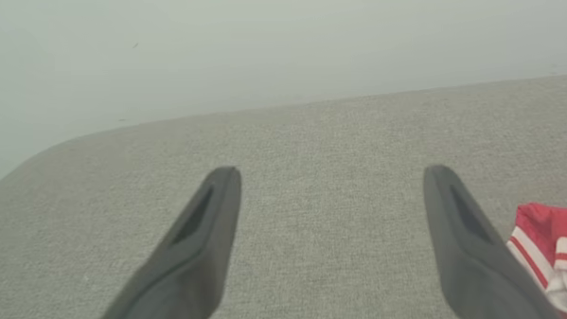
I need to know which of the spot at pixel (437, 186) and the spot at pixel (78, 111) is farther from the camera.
The spot at pixel (78, 111).
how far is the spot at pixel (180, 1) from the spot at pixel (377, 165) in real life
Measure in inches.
16.4 inches.
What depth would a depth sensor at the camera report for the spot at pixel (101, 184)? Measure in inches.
16.8 inches.
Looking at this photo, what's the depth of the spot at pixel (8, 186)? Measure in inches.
19.1 inches.
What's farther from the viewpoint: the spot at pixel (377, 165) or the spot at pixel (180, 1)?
The spot at pixel (180, 1).
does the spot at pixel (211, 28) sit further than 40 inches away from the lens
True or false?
False.
